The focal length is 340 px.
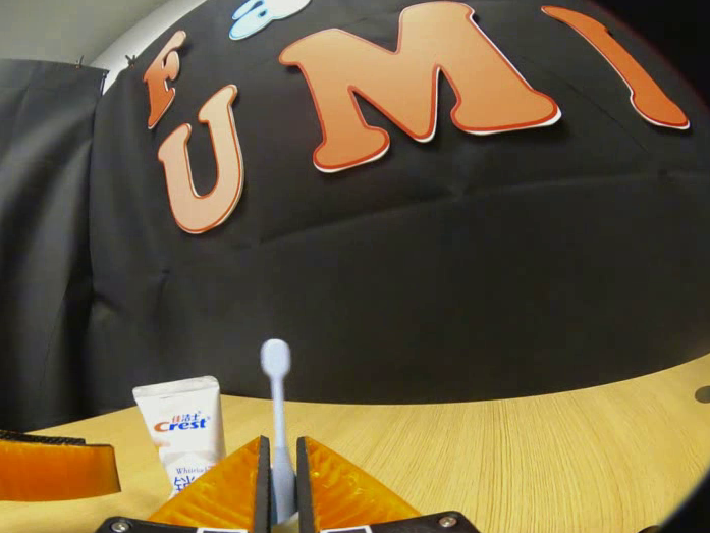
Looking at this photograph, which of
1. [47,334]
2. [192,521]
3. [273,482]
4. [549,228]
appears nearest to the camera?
[192,521]

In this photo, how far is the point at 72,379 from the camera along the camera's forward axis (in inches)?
22.74

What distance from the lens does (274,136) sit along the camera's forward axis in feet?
1.694

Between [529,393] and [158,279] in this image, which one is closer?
[529,393]

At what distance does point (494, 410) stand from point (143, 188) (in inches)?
36.54

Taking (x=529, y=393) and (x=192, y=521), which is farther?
(x=529, y=393)

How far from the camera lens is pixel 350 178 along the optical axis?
1.522ft

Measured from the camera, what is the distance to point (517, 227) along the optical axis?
373mm

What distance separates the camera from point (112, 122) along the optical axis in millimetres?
783

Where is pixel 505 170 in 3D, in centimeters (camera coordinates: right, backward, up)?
(19.7, -37.0, 13.9)

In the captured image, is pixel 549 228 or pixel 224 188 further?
pixel 224 188

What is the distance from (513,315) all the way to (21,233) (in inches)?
44.76

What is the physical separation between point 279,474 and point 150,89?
1106mm

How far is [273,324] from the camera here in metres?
0.545

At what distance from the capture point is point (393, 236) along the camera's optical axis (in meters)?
0.445

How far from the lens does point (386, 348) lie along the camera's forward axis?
1.509 ft

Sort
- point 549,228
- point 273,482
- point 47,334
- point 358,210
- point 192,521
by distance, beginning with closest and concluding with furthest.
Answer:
point 192,521
point 273,482
point 549,228
point 358,210
point 47,334

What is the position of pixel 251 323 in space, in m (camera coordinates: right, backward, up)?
(-0.188, -0.567, -0.118)

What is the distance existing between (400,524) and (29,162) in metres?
1.205

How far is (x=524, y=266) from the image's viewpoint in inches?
14.71

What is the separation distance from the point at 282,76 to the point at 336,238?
1.185ft

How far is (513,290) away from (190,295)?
1.945ft

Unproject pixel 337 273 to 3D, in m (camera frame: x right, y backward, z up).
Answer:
(-0.025, -0.486, -0.012)
